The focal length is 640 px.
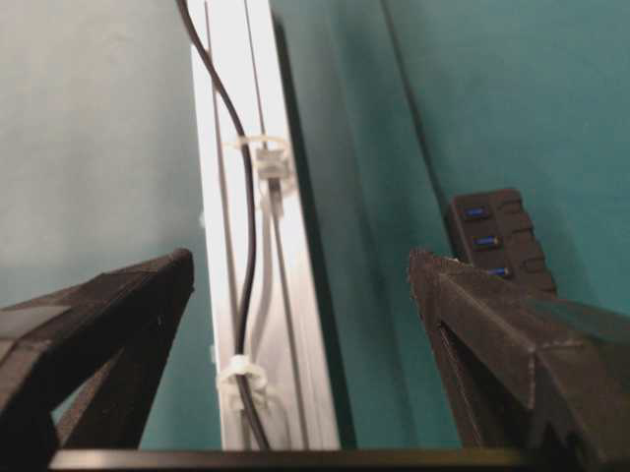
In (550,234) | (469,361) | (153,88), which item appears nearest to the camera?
(469,361)

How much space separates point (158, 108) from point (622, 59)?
0.265m

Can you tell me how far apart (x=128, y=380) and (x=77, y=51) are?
34.8cm

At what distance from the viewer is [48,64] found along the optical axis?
41.2 cm

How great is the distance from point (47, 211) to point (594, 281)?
30.2cm

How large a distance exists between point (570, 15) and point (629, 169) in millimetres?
100

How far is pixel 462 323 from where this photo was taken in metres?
0.111

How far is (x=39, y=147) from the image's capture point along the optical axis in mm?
390

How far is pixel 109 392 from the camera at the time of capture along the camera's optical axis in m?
0.116

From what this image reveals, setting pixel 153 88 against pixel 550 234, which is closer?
pixel 550 234

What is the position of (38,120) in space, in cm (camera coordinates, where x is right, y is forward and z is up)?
(-16.9, 39.7, 7.8)

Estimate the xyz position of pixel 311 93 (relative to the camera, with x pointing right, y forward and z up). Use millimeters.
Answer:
(0, 381, 90)

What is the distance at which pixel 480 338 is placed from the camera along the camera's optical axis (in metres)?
0.101

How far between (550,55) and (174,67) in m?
0.225

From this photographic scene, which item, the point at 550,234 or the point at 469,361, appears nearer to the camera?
the point at 469,361

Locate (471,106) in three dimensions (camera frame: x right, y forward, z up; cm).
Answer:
(9.1, 36.6, 7.9)

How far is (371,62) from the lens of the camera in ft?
1.239

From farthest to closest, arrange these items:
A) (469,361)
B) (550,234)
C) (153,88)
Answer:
(153,88) > (550,234) > (469,361)

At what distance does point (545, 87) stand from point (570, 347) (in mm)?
307

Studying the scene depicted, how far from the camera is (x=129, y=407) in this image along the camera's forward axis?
0.411ft

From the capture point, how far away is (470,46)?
1.229ft

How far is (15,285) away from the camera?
14.10 inches
